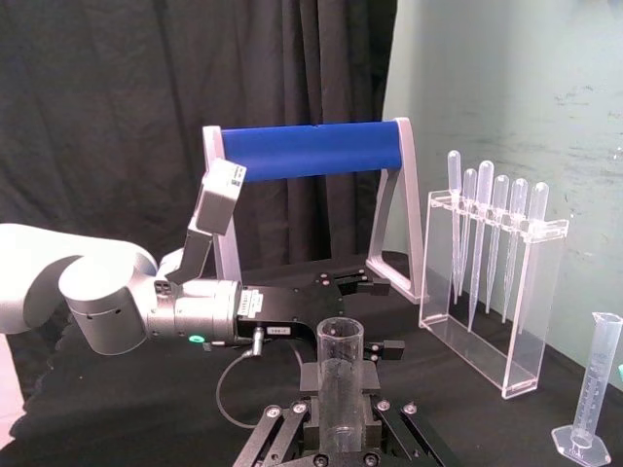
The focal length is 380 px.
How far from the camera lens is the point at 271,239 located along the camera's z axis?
45.76 inches

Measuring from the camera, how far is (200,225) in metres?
0.278

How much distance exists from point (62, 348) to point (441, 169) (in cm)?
100.2

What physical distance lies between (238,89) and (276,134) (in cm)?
68.4

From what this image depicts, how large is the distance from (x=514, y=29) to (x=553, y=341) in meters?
0.670

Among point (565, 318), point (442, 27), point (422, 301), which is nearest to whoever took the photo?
point (422, 301)

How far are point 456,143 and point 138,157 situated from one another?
96.7 centimetres

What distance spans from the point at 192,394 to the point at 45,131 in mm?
1178

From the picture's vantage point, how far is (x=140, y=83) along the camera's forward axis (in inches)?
45.33

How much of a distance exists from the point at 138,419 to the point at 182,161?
3.181 feet

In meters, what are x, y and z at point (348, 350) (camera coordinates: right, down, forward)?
(0.012, 0.041, 0.142)

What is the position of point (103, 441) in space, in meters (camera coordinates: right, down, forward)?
(-0.211, 0.201, 0.377)

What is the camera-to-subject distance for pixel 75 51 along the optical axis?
3.710ft

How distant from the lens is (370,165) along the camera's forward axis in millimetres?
571

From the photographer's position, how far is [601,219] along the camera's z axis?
2.223 ft

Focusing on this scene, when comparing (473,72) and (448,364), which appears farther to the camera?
(473,72)

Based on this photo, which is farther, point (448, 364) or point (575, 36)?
point (575, 36)

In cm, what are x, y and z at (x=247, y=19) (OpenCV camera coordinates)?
(-18.4, -59.8, 103.5)

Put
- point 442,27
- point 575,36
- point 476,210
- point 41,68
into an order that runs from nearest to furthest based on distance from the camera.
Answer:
point 476,210
point 575,36
point 442,27
point 41,68

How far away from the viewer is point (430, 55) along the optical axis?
1.100 m

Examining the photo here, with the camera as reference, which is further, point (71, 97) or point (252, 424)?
point (71, 97)

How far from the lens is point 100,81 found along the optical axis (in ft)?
3.781

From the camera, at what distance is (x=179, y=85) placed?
45.56 inches
